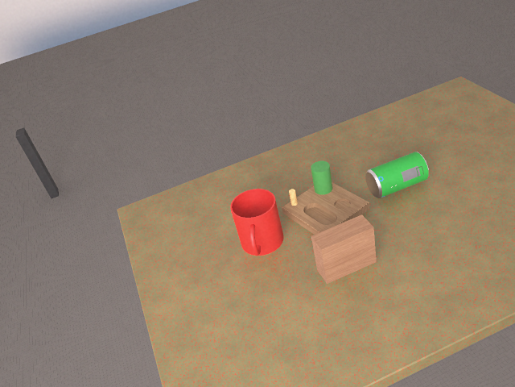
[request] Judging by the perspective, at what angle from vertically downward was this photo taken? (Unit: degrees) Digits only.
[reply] 53
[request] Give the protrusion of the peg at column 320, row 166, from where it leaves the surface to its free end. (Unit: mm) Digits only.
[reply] 63
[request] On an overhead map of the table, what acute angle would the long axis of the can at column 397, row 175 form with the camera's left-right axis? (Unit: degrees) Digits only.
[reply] 20
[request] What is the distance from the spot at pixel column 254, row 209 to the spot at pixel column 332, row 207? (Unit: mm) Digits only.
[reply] 167
